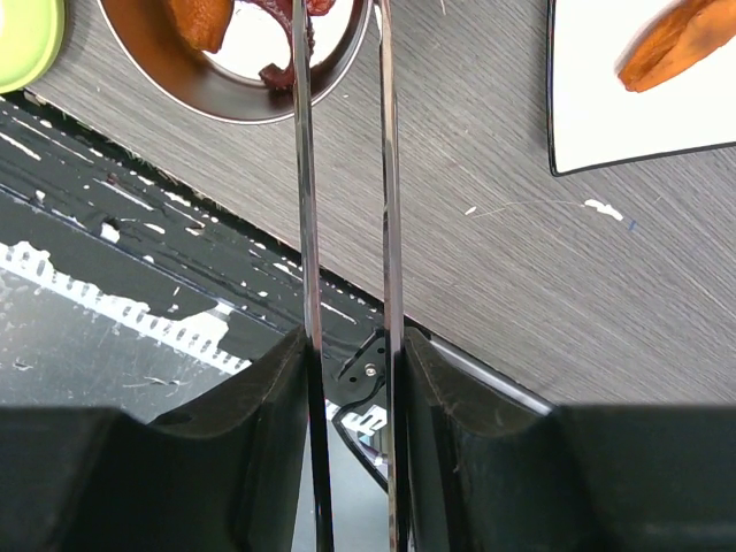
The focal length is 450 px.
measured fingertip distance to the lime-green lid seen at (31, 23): 244 mm.
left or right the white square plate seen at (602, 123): Right.
